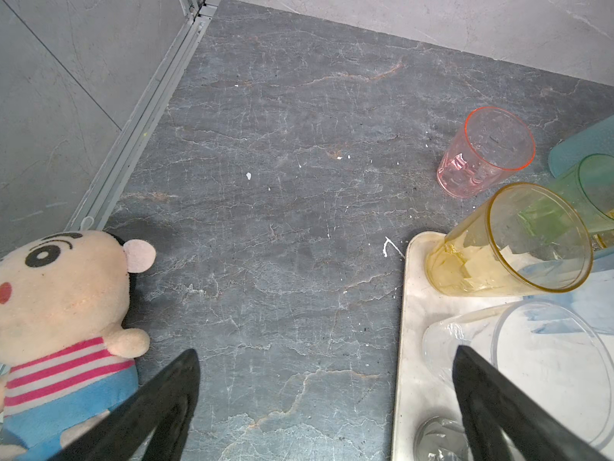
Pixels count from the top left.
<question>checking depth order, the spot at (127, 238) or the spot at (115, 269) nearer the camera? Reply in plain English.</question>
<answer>Should be the spot at (115, 269).</answer>
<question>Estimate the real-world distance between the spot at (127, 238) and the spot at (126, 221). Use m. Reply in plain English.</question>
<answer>My estimate is 0.022 m.</answer>
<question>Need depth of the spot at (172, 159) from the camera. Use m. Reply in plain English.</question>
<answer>Maybe 0.364 m.</answer>
